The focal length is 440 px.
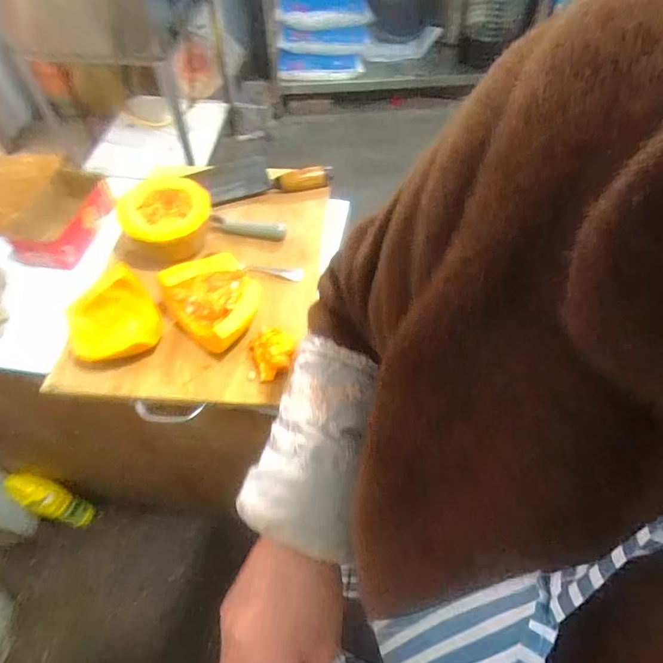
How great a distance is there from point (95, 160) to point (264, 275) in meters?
1.574

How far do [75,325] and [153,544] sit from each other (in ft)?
2.928

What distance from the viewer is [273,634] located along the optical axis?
0.885 ft

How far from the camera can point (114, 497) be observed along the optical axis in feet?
3.805

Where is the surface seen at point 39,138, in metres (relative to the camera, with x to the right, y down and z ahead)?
(-1.405, -0.926, 2.101)

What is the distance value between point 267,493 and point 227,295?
295 millimetres

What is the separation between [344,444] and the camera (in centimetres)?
30.4

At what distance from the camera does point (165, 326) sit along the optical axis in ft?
1.847

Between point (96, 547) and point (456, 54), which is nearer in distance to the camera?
point (96, 547)

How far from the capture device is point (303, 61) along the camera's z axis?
2238 millimetres

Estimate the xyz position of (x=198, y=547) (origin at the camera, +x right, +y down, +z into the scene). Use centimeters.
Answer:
(-36.5, 59.0, 119.5)

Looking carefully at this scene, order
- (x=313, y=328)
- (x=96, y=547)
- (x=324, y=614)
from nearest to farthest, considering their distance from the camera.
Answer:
(x=324, y=614)
(x=313, y=328)
(x=96, y=547)

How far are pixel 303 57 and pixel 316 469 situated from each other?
242.7cm

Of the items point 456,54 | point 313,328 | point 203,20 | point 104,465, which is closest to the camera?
point 313,328

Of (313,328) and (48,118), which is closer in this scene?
(313,328)

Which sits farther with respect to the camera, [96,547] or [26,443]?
[96,547]

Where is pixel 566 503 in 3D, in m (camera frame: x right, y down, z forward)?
(0.076, 0.055, 0.141)

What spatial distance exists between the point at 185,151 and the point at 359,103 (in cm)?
113.1

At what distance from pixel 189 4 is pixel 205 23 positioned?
0.108m

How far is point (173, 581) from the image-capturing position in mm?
1159

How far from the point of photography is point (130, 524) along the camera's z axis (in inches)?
46.74

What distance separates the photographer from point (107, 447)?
3.538ft

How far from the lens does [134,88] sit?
82.78 inches
